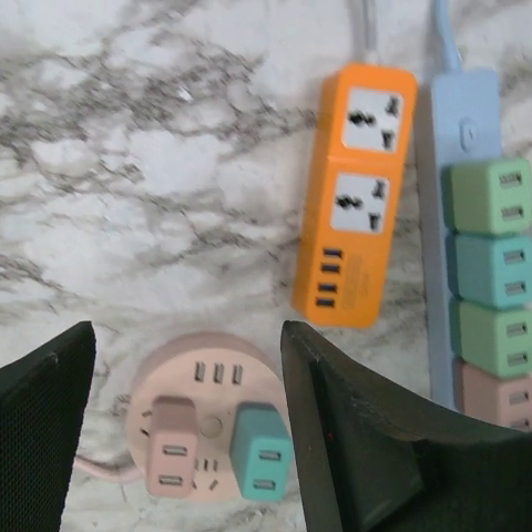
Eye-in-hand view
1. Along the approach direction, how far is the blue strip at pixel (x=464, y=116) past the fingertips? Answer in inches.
7.0 in.
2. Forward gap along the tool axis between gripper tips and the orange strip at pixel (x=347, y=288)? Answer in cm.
10.2 cm.
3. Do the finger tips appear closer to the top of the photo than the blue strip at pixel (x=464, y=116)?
No.
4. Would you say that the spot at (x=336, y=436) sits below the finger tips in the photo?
Yes.
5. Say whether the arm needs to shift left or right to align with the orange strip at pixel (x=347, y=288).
Right.
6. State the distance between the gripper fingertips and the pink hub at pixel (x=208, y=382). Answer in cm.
16.2 cm.
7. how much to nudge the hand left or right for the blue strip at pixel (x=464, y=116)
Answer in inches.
Right: 6.5 in.
